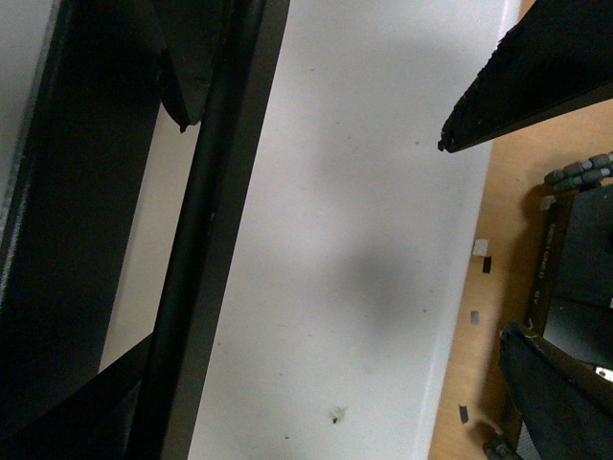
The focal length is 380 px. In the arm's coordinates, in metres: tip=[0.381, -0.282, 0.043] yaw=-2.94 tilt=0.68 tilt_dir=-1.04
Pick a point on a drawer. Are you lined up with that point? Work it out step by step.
Drawer: at (364, 287)
Spot straight below the gripper: (372, 296)
Gap right in the image ≈ -0.005 m
Gap up in the image ≈ 0.005 m
Image right, in the arm's axes = (cos(yaw), sin(yaw)) = (cos(-2.94), sin(-2.94)) = (-0.980, -0.200)
Image up, in the arm's axes = (-sin(yaw), cos(yaw)) = (0.200, -0.980)
Move = gap right * image right + gap up * image up = -0.005 * (-0.980, -0.200) + 0.005 * (0.200, -0.980) = (0.006, -0.004) m
Target = tip + move = (0.381, -0.282) + (0.006, -0.004) = (0.387, -0.286) m
Distance to move = sqrt(0.006^2 + (-0.004)^2) = 0.007 m
Lined up (within 0.02 m)? 0.007 < 0.02, so yes
